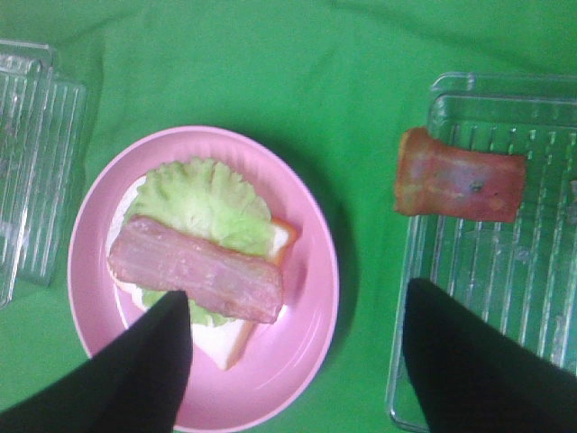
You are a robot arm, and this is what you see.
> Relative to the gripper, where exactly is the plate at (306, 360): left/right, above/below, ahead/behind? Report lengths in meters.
0.015 m to the right, 0.135 m down, 0.141 m forward
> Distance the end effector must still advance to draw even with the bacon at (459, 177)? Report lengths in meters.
0.167 m
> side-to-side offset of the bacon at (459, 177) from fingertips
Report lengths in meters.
0.111 m to the right
